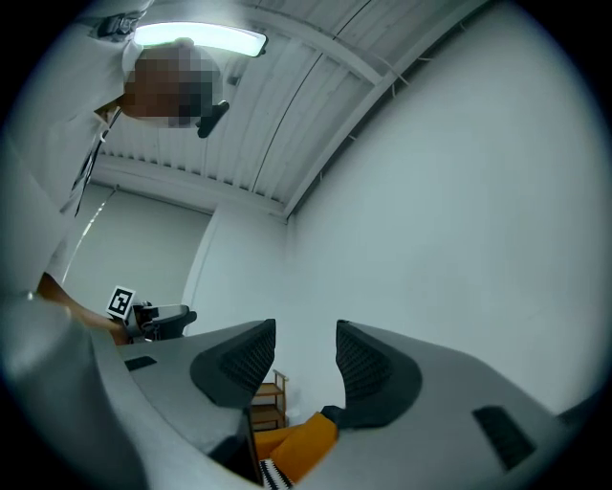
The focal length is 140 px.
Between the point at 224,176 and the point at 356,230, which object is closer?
the point at 356,230

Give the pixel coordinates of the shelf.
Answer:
(269, 397)

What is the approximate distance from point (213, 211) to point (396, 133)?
219.9cm

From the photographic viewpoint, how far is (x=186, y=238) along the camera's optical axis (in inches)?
56.69

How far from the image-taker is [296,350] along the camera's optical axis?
111.0 centimetres

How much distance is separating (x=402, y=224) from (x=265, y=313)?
1382 millimetres

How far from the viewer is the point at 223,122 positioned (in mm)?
1144

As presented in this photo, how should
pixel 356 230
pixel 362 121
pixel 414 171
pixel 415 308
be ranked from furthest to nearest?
1. pixel 362 121
2. pixel 356 230
3. pixel 414 171
4. pixel 415 308

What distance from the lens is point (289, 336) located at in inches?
50.76

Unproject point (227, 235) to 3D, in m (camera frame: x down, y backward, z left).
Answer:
(-0.117, -1.562, 0.906)

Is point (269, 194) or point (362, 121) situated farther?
point (269, 194)

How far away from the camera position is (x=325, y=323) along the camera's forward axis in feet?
3.10

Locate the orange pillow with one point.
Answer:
[301, 445]

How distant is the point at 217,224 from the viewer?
156.2 centimetres

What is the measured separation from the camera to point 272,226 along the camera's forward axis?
1.96 metres

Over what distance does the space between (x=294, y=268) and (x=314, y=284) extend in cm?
45.8

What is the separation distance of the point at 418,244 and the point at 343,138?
1234 millimetres

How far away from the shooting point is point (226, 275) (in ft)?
4.43

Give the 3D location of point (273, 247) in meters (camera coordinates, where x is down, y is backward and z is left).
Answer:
(0.019, -1.801, 0.392)
